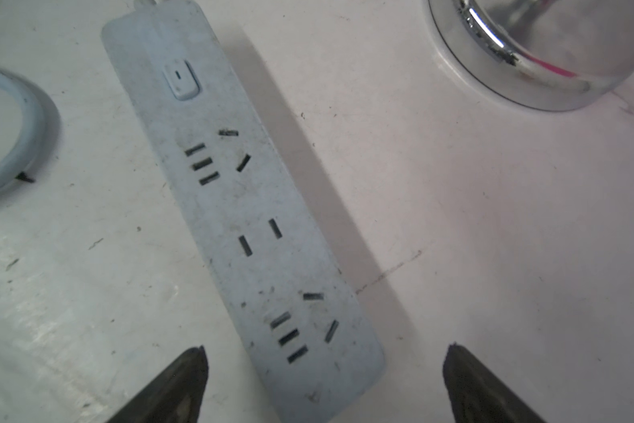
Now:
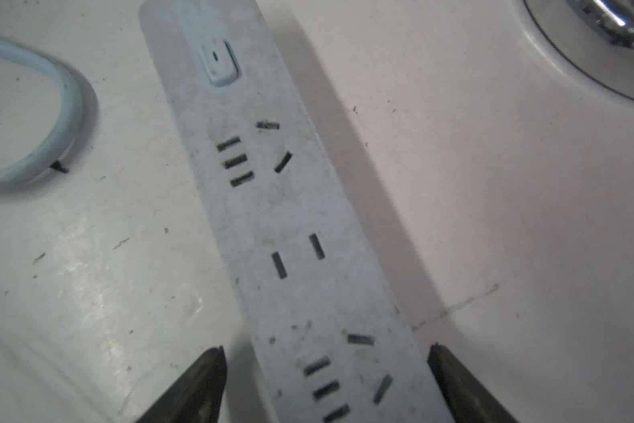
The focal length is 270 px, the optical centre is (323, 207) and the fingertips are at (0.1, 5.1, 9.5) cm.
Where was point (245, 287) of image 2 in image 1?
[218, 265]
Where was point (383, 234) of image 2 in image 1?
[330, 218]
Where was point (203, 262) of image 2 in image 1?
[176, 254]
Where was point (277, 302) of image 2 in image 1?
[245, 275]
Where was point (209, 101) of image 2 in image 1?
[175, 113]
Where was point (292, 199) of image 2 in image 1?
[253, 192]
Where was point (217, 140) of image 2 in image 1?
[184, 146]
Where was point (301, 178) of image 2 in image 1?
[259, 175]
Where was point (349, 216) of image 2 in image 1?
[300, 203]
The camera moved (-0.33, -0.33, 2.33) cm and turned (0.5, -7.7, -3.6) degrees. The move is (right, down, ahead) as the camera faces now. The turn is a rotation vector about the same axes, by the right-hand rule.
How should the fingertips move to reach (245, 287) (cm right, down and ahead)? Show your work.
Match in image 1: (218, 265)
Lens distortion: small
Corrected for the turn = (218, 265) rotated by (-0.5, 7.7, 3.6) degrees = (254, 260)
Disparity in y = 260 - 287 = -27 px
Pixels from centre = 260 - 207 = 53 px
Depth = (focal length * move down - pixels from centre * move ahead) / disparity = (270 * (-0.33) - 53 * 2.33) / (-27) = (-89.1 - 123.49) / (-27) = -212.59 / (-27) = 7.9 cm
Right of the camera = (x - centre x) * depth / focal length = (245 - 323) * 7.9 / 270 = -2.3 cm
Down from the camera = (y - centre y) * depth / focal length = (287 - 207) * 7.9 / 270 = 2.3 cm
Offset = (right, down, depth) - fingertips = (-2.3, 2.3, 7.9) - (0.1, 5.1, 9.5) = (-2.4, -2.8, -1.6) cm
Is that point where the fingertips would close? no
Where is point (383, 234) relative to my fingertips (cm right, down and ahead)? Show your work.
Match in image 1: (330, 218)
Lens distortion: small
Corrected for the turn = (330, 218) rotated by (-0.5, 7.7, 3.6) degrees = (366, 222)
Disparity in x = 366 - 383 = -17 px
Pixels from centre = 366 - 323 = 43 px
Depth = (focal length * move right - pixels from centre * move ahead) / disparity = (270 * (-0.33) - 43 * 2.33) / (-17) = (-89.1 - 100.19) / (-17) = -189.29 / (-17) = 11.1 cm
Right of the camera = (x - centre x) * depth / focal length = (383 - 323) * 11.1 / 270 = 2.5 cm
Down from the camera = (y - centre y) * depth / focal length = (234 - 207) * 11.1 / 270 = 1.1 cm
Offset = (right, down, depth) - fingertips = (2.5, 1.1, 11.1) - (0.1, 5.1, 9.5) = (2.4, -4.0, 1.6) cm
Is that point where the fingertips would close? no
